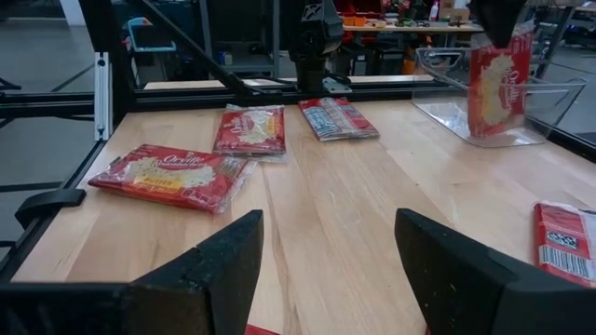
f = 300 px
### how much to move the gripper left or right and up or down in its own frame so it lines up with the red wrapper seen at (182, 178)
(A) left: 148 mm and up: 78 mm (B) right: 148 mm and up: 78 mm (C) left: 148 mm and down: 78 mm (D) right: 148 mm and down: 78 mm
(C) left: 148 mm and down: 78 mm

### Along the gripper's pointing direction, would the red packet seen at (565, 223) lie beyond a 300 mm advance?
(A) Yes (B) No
(B) No

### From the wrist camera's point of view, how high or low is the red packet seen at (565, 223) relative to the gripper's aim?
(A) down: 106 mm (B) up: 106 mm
(A) down: 106 mm

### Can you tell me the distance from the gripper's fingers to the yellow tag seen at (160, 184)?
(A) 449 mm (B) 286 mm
(B) 286 mm

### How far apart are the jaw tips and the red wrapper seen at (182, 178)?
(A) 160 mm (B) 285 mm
(B) 285 mm

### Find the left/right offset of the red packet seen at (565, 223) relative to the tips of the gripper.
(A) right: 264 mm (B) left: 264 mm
(A) right: 264 mm

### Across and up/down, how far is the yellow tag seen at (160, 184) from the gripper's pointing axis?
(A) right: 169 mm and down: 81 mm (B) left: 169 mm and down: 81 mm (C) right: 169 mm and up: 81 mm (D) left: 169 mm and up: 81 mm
(B) left: 169 mm and down: 81 mm

